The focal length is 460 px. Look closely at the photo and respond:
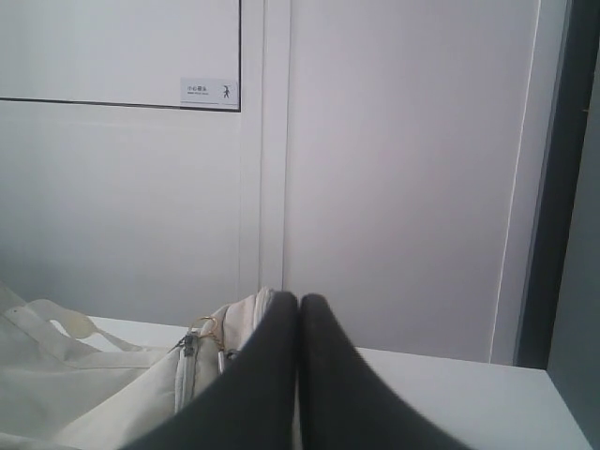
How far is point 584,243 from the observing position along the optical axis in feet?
3.02

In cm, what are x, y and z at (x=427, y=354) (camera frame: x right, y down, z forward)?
(33.5, 38.7, 120.4)

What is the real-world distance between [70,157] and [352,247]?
79.7 centimetres

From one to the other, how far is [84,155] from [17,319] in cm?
77.1

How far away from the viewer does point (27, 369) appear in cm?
51.4

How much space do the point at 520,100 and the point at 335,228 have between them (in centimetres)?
51.0

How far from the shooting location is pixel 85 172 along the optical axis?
126.4 centimetres

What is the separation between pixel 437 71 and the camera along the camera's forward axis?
1042 millimetres

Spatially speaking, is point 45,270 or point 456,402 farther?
point 45,270

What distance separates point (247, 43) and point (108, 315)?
34.52 inches

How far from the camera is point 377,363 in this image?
753mm

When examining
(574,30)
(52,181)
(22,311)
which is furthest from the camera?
(52,181)

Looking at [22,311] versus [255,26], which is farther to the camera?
[255,26]

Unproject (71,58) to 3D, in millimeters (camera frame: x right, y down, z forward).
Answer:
(-580, -376, 1195)

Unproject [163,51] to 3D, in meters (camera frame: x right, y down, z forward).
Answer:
(-0.333, -0.381, 1.147)

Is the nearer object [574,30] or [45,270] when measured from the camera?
[574,30]

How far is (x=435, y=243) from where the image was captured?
1124 mm

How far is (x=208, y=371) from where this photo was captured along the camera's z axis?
1.389 feet

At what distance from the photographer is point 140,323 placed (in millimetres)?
865

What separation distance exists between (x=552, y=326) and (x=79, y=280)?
1253mm

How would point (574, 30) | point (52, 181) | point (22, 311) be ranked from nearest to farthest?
1. point (22, 311)
2. point (574, 30)
3. point (52, 181)

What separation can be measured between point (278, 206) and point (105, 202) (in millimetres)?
488

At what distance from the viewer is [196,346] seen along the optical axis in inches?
17.58
